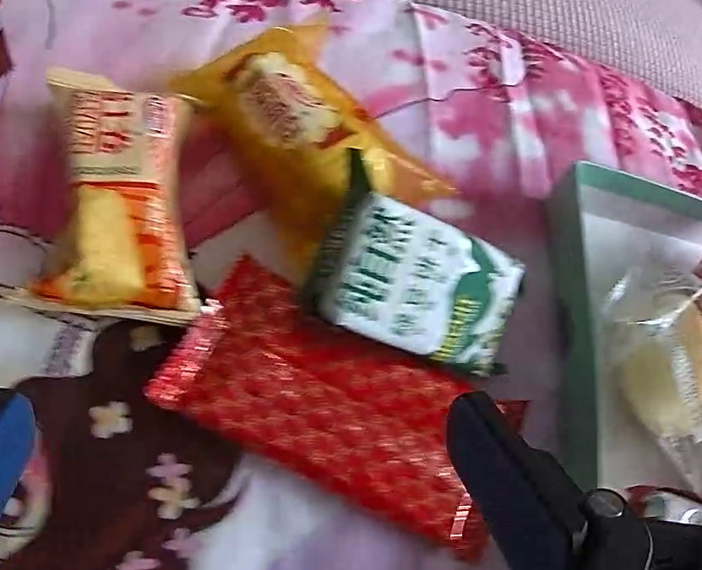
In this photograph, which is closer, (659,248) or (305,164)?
(305,164)

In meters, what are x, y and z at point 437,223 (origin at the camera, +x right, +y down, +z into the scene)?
(0.027, -0.018, 0.158)

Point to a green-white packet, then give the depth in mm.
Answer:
[417,287], 159 mm

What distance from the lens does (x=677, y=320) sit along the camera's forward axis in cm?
16.4

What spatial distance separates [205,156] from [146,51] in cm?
7.3

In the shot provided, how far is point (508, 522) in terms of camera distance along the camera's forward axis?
8.9 centimetres

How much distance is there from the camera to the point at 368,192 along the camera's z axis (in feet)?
0.504

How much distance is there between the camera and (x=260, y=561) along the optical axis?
147 millimetres

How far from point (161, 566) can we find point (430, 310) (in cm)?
11.7

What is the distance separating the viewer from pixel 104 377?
0.520 ft

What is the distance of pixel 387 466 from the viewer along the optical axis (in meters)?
0.158

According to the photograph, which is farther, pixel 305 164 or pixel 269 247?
pixel 269 247

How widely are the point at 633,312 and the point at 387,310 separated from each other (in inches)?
3.78

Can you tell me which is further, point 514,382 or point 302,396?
point 514,382

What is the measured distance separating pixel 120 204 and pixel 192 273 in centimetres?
4.3

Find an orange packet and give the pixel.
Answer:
(117, 211)

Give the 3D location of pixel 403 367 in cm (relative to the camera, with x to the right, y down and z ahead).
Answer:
(1.8, 2.8, 17.5)

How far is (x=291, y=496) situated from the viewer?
0.520 ft

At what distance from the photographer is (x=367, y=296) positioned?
0.508ft
